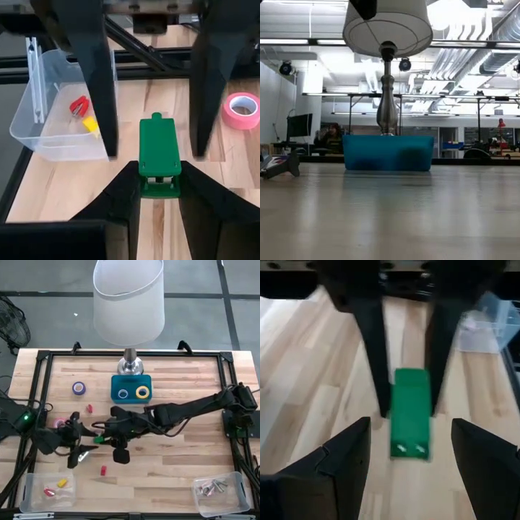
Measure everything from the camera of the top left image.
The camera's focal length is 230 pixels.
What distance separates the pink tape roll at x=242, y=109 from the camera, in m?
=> 0.391 meters
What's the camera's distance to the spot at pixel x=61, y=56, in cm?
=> 44.8 centimeters
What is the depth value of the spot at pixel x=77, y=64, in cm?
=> 46.1 centimeters
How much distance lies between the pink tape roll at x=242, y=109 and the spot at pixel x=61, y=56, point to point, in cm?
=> 34.1 centimeters
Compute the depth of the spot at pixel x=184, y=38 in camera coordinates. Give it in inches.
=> 20.8 inches
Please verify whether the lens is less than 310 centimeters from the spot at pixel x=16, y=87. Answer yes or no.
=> yes
